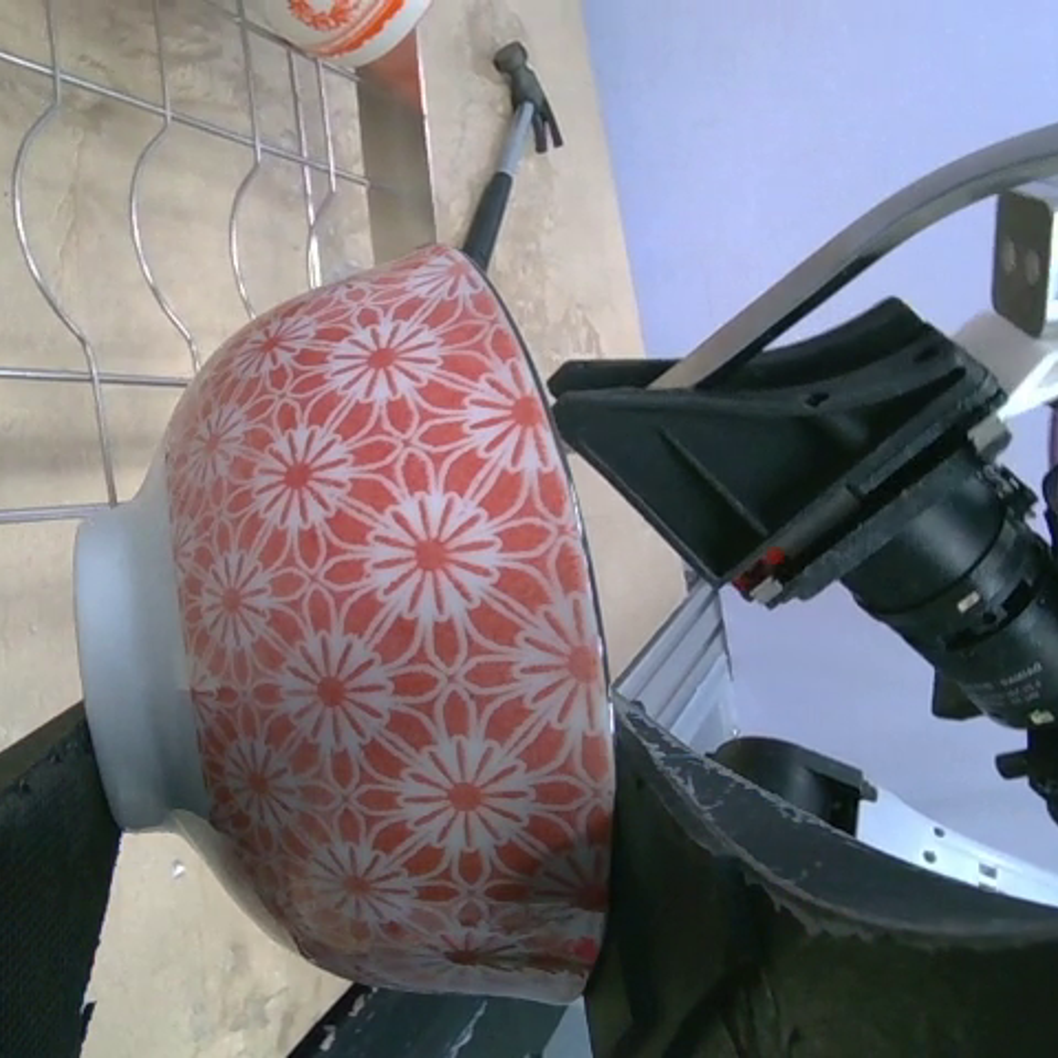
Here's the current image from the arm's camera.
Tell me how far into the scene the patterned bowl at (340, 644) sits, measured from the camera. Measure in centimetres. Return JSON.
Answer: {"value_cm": 9.8}
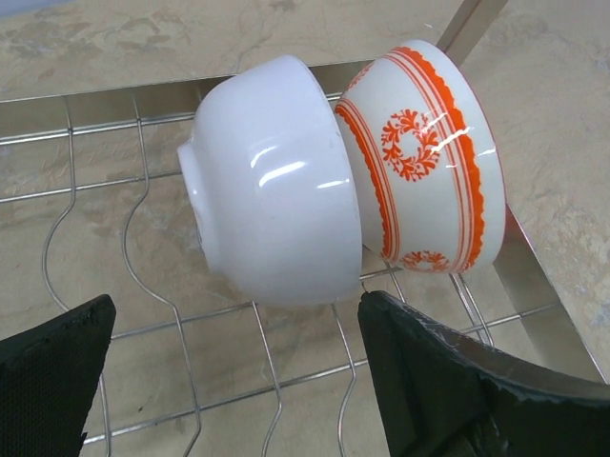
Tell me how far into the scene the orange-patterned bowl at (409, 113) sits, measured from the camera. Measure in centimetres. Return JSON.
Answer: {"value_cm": 15.3}
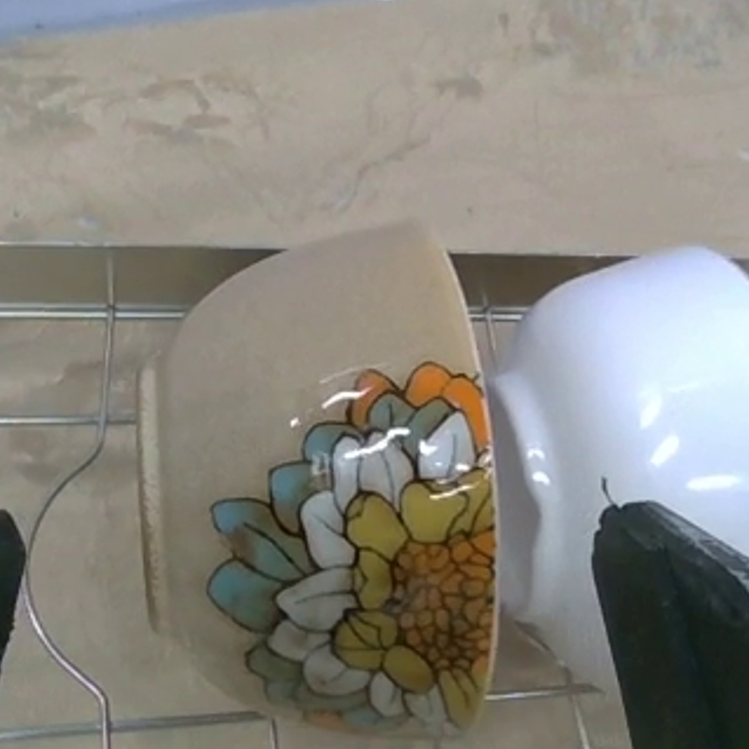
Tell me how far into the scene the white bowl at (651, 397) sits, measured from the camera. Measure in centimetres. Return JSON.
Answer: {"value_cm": 20.3}
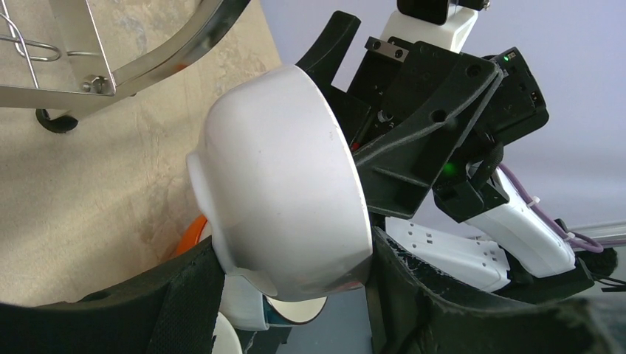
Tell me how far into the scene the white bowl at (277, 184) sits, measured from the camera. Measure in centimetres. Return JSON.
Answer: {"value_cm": 10.3}
